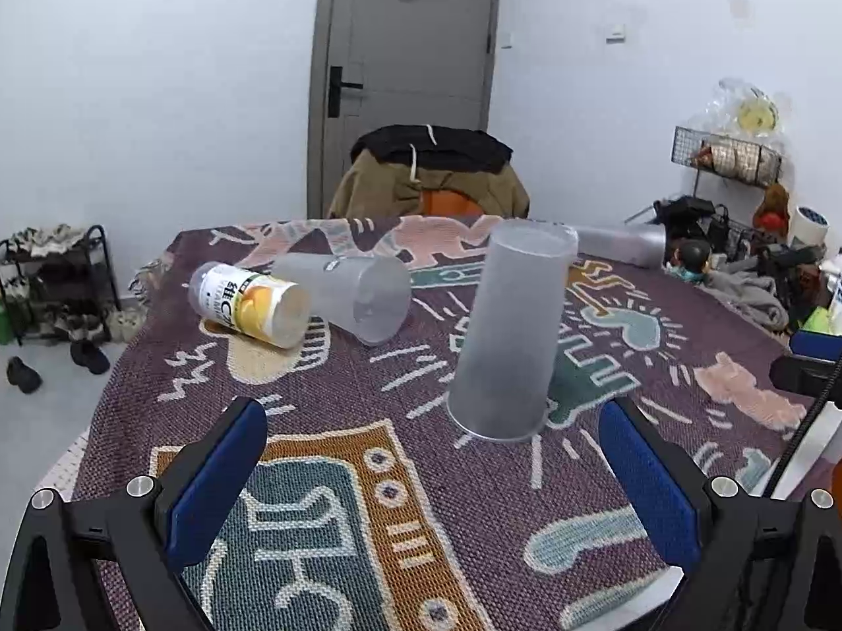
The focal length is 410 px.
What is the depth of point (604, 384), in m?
0.351
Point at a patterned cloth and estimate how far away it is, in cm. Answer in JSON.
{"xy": [384, 542], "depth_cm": 19.9}
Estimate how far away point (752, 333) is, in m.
0.437
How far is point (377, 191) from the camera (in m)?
1.171
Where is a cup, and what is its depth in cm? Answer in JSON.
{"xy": [498, 393], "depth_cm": 27.5}
